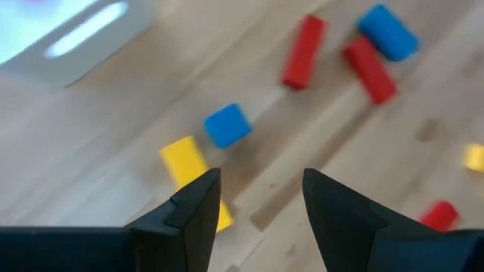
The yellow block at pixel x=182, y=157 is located 132 mm from the end effector's fingertips.
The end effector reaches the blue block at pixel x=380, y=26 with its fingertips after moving 136 mm right, 80 mm up and 189 mm forward.
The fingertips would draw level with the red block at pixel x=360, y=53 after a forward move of 184 mm.
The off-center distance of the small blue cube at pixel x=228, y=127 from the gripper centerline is 24 mm left.
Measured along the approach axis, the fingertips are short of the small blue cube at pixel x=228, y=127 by 109 mm.
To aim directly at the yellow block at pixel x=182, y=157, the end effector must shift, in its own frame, down.
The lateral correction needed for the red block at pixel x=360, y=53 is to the right.
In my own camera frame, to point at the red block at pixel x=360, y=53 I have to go up.
